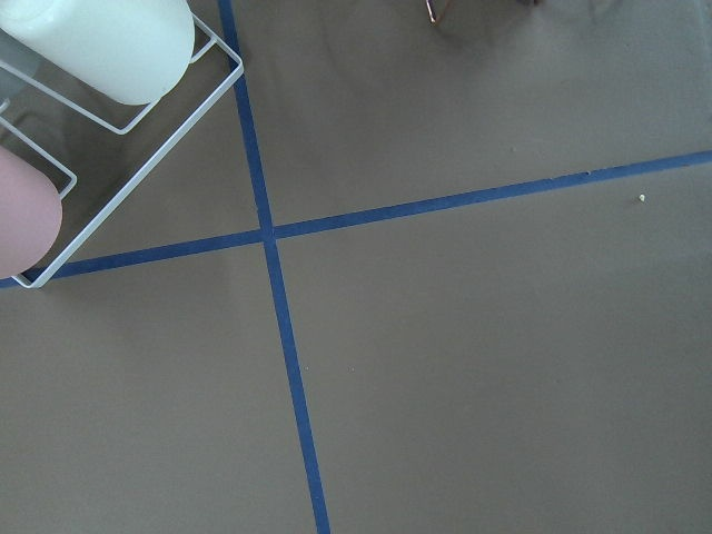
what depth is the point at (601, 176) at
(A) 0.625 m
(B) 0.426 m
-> (B)
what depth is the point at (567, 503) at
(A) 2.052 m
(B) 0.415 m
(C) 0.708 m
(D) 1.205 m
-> (B)
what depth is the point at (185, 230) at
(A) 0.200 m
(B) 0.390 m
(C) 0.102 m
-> (B)
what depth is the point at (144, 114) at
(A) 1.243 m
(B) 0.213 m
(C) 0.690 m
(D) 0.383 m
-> (D)
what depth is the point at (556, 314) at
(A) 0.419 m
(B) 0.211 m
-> (A)
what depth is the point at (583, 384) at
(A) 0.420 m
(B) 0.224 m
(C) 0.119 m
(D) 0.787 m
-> (A)
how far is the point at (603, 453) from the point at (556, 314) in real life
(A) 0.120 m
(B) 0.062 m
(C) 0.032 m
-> (A)
